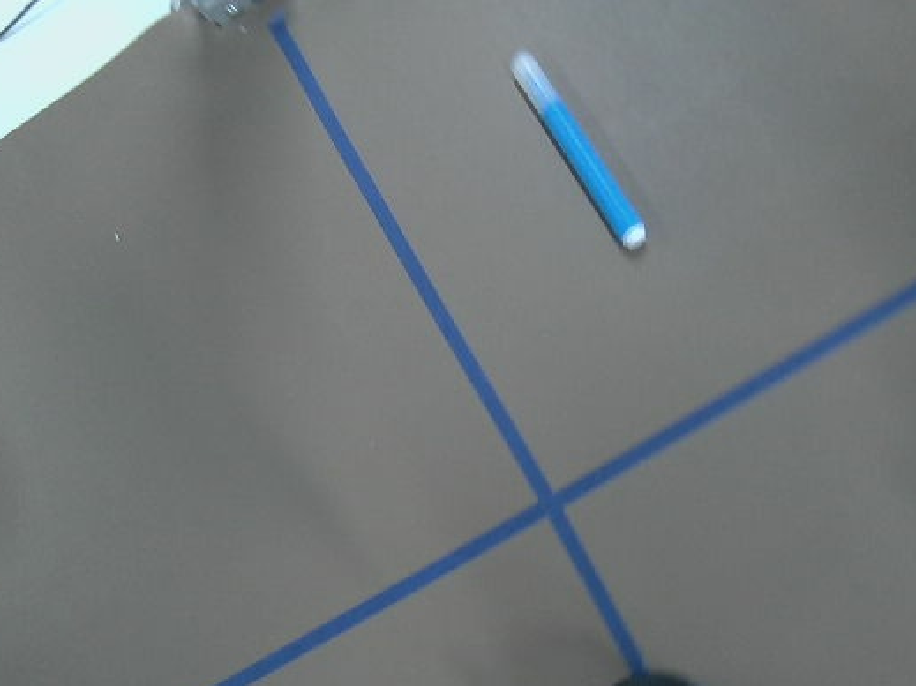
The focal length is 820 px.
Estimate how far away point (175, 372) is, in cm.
52.5
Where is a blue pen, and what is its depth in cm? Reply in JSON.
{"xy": [570, 138], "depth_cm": 48.4}
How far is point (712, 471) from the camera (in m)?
0.47
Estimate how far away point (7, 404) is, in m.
0.54
